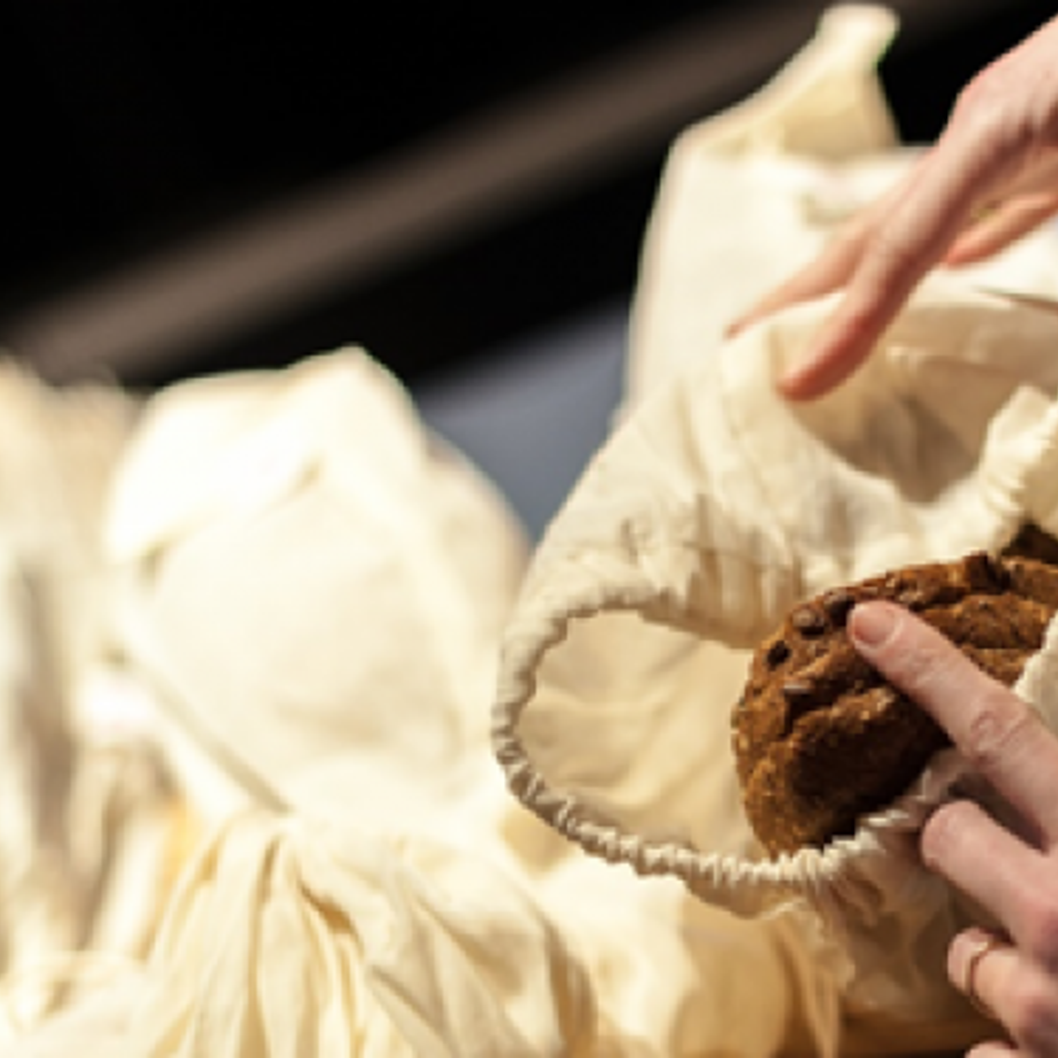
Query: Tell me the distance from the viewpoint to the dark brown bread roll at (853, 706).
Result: ~60.7 cm
